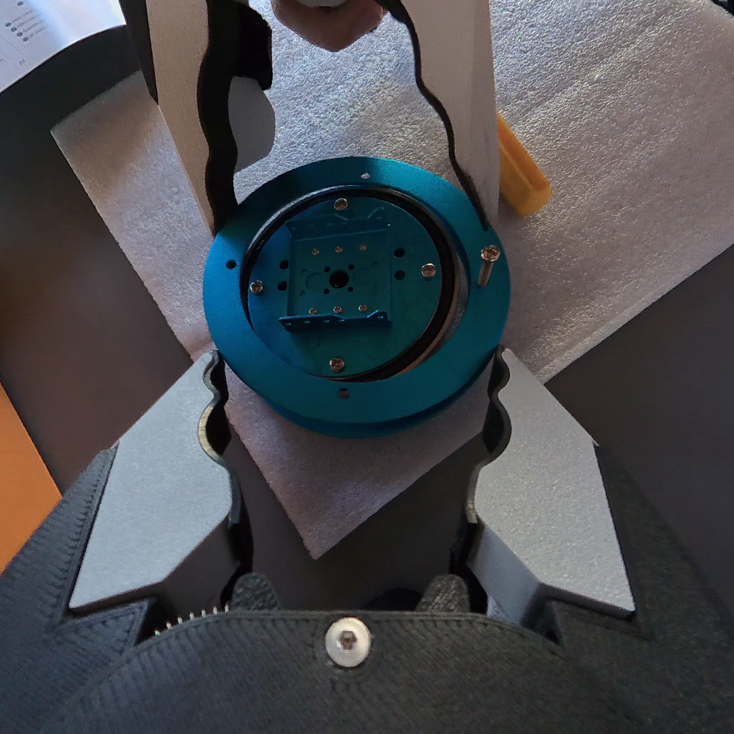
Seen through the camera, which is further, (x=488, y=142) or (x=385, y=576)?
(x=385, y=576)

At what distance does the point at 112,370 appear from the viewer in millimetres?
179

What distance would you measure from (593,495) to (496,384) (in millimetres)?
49

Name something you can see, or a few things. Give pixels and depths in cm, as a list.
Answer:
- white foam sheet (591, 135): 18.8 cm
- loose silver screw (487, 264): 13.9 cm
- dark grey desk (688, 319): 16.3 cm

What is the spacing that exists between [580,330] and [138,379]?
0.20 m

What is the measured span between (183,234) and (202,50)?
0.274 feet

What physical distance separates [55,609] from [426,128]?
0.23 m

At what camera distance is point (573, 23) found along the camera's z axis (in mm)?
205

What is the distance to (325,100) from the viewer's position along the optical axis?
20.8 cm

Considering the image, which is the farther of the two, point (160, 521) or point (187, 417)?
point (187, 417)

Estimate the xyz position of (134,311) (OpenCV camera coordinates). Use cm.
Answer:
(-11.6, -2.7, 18.7)

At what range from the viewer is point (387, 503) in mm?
153

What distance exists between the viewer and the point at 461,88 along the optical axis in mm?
116

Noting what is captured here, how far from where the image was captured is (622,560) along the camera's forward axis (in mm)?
63

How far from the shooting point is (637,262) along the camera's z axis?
0.17 meters

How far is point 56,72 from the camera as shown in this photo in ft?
0.76

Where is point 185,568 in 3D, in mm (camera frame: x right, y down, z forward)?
(-31, 34, 61)

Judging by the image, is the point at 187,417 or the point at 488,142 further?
the point at 488,142
